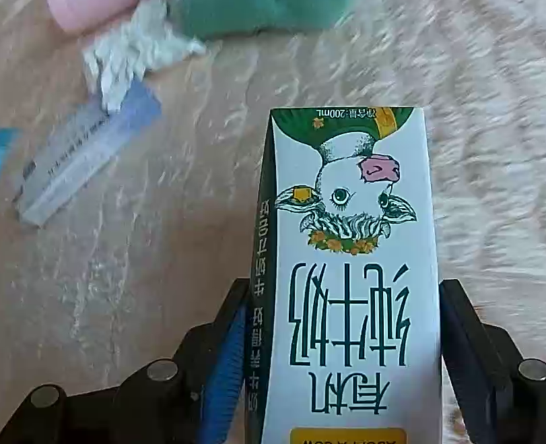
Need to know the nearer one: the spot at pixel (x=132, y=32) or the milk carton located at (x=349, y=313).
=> The milk carton located at (x=349, y=313) is the nearer one.
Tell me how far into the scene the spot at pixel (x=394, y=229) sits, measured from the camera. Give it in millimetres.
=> Its depth is about 100 mm.
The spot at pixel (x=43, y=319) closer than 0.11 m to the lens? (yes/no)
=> No.
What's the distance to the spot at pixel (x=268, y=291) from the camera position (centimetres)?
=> Its depth is about 10.0 cm.
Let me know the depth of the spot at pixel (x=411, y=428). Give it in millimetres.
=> It's 82 mm away.
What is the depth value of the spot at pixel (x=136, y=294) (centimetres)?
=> It's 19.4 cm away.
